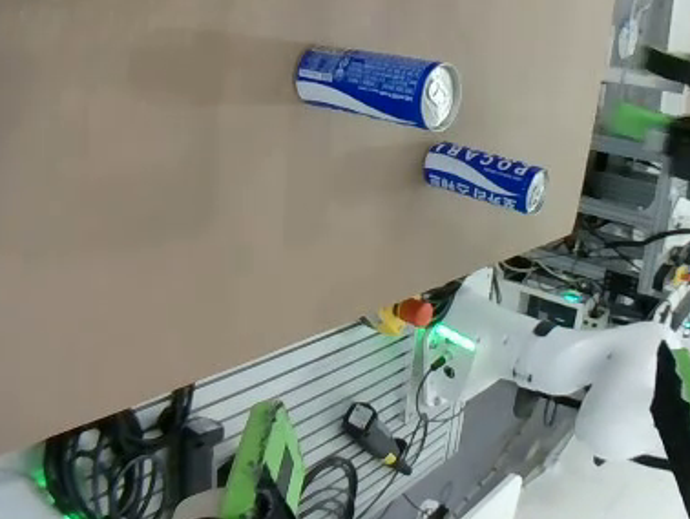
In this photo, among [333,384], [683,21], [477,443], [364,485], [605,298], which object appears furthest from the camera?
[683,21]

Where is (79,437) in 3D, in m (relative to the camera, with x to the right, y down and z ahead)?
(-0.263, 0.174, 0.602)

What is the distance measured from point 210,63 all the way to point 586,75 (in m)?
0.745

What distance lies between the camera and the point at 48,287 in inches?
16.57

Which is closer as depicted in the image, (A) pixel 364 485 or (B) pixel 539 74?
(B) pixel 539 74

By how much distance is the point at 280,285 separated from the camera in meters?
0.599

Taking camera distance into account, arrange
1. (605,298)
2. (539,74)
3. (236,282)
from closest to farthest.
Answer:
1. (236,282)
2. (539,74)
3. (605,298)

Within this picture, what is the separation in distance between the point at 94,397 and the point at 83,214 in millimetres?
141

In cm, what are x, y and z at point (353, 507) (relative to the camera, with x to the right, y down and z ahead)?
(0.6, 41.4, 106.1)

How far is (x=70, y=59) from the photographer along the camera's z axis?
384 mm

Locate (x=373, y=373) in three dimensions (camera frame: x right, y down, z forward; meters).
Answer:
(0.042, 0.177, 1.017)

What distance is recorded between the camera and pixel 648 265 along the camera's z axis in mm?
2517

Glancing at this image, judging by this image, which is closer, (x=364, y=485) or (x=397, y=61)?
(x=397, y=61)

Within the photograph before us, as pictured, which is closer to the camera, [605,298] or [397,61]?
[397,61]

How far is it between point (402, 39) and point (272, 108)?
17.6 centimetres

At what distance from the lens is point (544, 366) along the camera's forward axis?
0.983 metres

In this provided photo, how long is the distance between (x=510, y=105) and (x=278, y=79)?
413 millimetres

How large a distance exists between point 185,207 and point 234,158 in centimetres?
5.8

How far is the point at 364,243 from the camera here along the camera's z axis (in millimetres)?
679

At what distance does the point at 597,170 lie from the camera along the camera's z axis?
9.453 feet

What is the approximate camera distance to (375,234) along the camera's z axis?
690 mm

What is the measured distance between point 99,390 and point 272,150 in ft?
0.777

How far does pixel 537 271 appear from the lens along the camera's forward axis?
3.025 metres
